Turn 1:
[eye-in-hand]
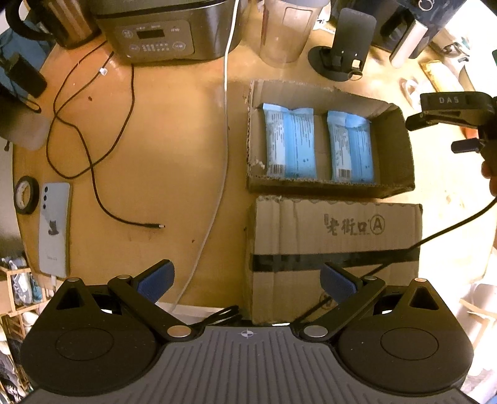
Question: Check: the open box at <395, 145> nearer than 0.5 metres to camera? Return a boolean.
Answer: true

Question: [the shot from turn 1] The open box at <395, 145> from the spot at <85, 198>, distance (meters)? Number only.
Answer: 0.481

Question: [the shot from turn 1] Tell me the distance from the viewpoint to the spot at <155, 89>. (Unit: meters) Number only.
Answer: 0.321

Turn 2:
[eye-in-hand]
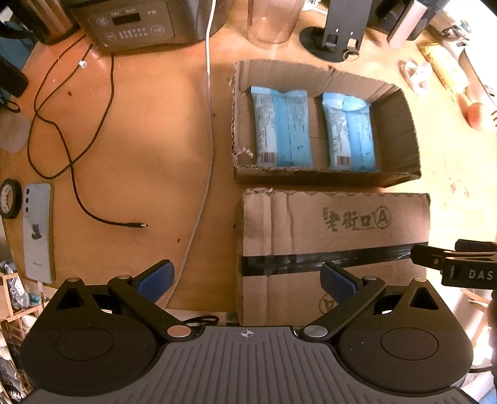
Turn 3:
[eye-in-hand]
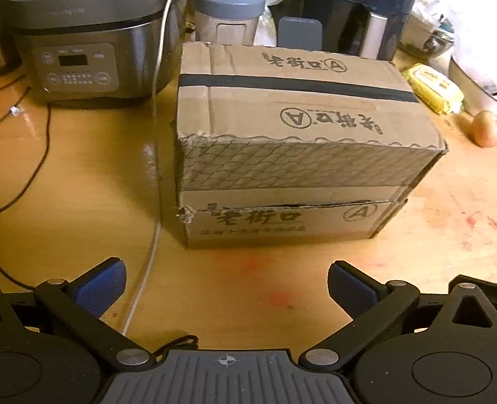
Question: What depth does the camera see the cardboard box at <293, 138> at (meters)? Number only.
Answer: 0.206

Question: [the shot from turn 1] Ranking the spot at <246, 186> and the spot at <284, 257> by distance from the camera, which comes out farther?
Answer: spot at <246, 186>

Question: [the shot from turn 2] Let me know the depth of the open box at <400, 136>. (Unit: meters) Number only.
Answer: 0.251

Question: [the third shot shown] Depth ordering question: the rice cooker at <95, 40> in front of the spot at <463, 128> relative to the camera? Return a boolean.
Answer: true

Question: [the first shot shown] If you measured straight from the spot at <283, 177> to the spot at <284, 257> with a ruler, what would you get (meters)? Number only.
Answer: 0.111

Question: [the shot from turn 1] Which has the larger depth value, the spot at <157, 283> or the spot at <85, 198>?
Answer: spot at <85, 198>

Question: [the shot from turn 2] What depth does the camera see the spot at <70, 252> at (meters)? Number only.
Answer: 0.260

